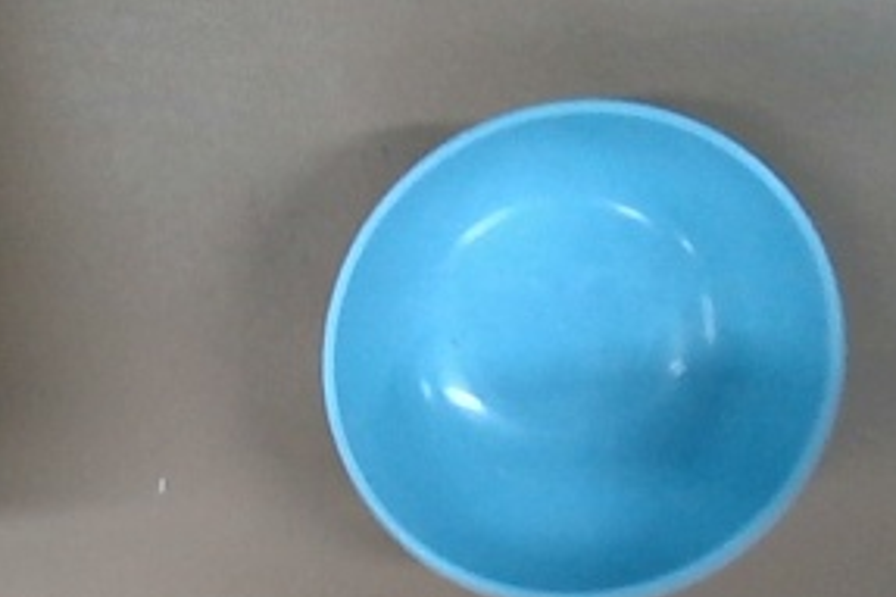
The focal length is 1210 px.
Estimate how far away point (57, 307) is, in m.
0.37
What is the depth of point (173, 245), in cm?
36.1
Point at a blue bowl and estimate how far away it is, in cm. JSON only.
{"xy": [585, 332], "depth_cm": 35.3}
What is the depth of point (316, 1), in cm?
33.9
